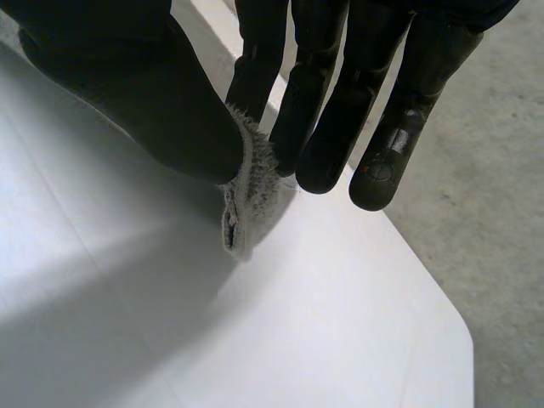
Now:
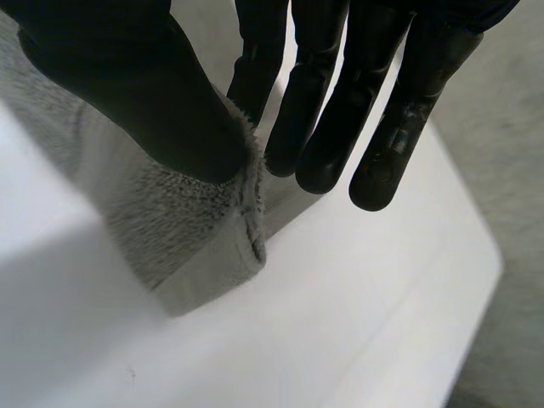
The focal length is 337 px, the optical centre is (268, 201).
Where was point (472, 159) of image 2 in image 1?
[419, 230]
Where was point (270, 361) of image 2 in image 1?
out of view
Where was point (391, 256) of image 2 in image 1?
[374, 357]
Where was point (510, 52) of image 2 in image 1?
[432, 131]
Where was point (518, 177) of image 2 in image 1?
[465, 243]
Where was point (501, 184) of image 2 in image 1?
[452, 252]
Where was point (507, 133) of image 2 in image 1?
[446, 203]
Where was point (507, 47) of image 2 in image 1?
[428, 127]
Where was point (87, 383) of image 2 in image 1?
out of view
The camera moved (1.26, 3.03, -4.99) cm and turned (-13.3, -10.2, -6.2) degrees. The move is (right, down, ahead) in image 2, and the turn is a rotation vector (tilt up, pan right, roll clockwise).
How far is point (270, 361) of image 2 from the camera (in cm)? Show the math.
Same point in image 1: out of view, so can't triangulate
Estimated depth ≈ 27.7 cm
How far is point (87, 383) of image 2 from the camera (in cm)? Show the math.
Same point in image 1: out of view, so can't triangulate
Estimated depth ≈ 20.5 cm
